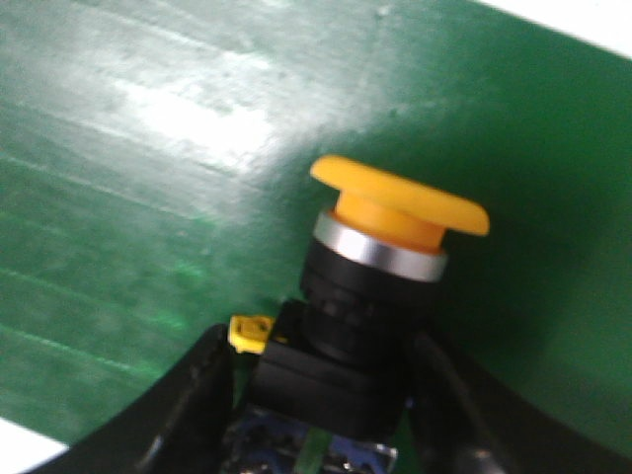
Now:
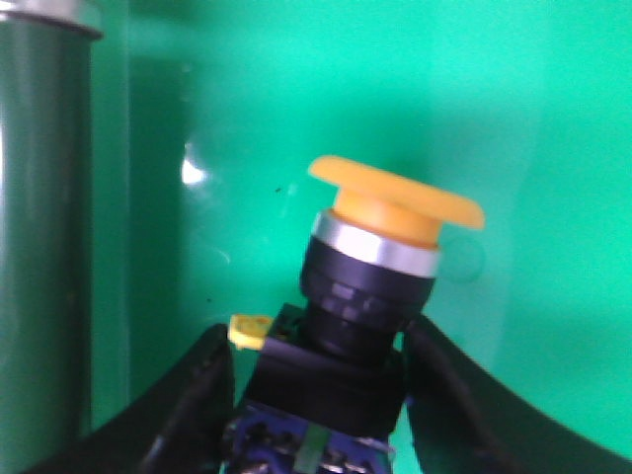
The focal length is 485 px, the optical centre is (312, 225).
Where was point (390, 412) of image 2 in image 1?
on the gripper
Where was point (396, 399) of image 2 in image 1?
on the gripper
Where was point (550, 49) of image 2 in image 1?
out of view
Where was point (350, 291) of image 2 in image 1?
moved
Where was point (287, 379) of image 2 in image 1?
moved
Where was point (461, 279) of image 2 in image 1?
out of view
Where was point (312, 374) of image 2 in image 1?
moved
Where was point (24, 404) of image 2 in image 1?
out of view
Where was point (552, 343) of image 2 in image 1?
out of view
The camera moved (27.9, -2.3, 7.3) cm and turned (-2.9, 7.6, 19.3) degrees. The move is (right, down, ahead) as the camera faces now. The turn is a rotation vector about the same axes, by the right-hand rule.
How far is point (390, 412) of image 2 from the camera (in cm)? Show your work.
Same point in image 1: it moves with the camera, so can't triangulate
Depth by eye ≈ 8.1 cm
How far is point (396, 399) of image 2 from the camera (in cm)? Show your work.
Same point in image 1: it moves with the camera, so can't triangulate
Depth by eye ≈ 7.9 cm
